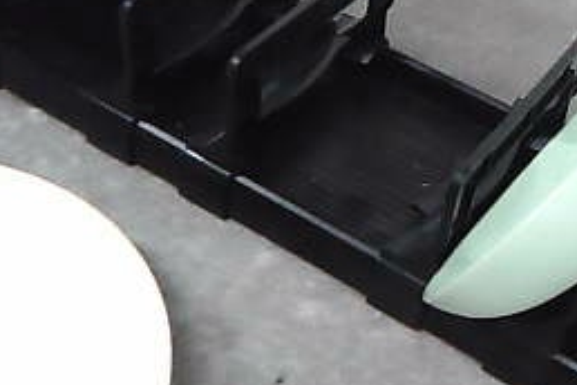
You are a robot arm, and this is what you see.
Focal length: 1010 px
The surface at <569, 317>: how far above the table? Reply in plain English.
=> It's 4.1 cm up.
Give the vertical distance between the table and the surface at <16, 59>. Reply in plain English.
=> It's 1.9 cm up.
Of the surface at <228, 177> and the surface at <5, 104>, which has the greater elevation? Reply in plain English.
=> The surface at <228, 177> is higher.
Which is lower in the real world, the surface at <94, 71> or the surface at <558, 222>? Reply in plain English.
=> The surface at <94, 71> is lower.
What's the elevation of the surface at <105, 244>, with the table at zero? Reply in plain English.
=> Its height is 2.3 cm.
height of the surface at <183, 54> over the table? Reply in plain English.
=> Its height is 2.1 cm.
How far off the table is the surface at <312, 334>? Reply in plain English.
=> It's 0.0 cm up.
